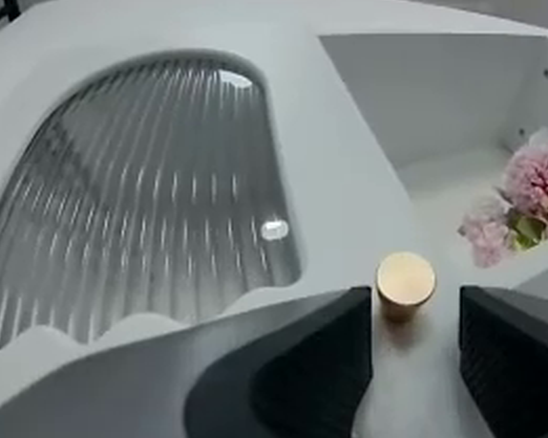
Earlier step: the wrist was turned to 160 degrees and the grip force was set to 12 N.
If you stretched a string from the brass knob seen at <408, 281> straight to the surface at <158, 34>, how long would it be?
About 0.337 meters apart.
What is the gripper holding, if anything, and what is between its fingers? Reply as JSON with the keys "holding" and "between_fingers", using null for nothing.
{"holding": null, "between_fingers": "small round gold-coloured object"}
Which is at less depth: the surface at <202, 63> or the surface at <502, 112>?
It looks like the surface at <202, 63> is nearer.
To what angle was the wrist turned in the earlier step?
160 degrees
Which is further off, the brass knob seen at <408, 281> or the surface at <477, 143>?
Farther: the surface at <477, 143>
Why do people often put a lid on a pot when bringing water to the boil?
The lid traps heat and steam, so the water boils sooner.
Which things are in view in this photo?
A white countertop with a ribbed grey recess, a white sink-like basin, pink flowers, a small round gold-coloured object and black gripper fingers.
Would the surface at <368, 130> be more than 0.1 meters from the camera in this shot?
yep
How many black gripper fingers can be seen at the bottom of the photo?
Two
